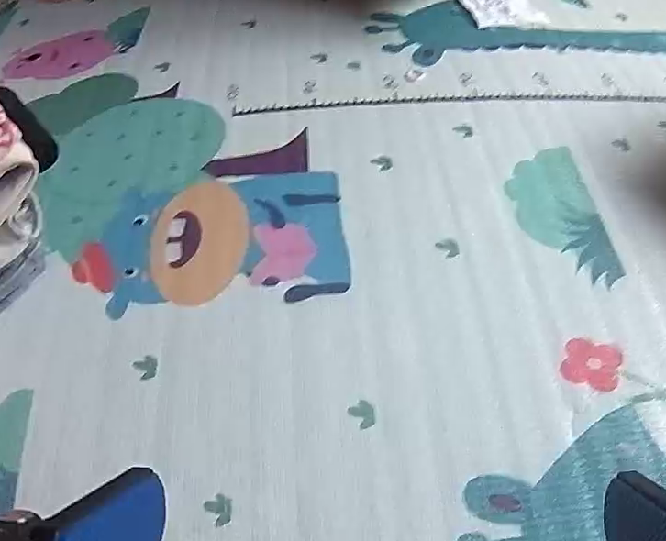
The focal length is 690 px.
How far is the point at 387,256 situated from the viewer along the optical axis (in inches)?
25.46

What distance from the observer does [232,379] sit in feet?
1.847

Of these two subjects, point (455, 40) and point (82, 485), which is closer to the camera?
point (82, 485)

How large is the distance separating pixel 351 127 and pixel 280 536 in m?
0.488

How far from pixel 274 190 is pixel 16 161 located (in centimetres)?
28.6

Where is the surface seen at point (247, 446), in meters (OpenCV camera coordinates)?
(-0.068, 0.136, 0.519)

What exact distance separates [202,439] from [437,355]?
0.207 m

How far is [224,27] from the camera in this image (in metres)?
0.988

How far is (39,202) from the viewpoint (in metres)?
0.740

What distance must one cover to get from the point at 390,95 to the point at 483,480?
517 millimetres

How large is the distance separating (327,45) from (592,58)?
1.246ft

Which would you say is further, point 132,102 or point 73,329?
point 132,102

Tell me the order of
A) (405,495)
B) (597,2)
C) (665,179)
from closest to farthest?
(405,495), (665,179), (597,2)

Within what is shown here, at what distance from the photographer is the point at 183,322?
607 millimetres

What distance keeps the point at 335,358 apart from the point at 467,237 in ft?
0.623

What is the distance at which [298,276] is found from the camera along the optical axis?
63.7 centimetres

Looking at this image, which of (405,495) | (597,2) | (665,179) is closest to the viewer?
(405,495)

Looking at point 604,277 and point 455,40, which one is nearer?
point 604,277

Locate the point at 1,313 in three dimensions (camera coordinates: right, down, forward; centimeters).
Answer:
(-33.3, 3.8, 62.5)

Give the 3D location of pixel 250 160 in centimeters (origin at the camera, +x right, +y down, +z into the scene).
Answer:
(-9.3, -12.4, 75.9)

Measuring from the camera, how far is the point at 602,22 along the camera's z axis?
97.9 centimetres

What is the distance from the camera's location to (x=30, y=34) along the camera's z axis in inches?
41.52

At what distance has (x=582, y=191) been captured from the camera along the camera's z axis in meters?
0.704
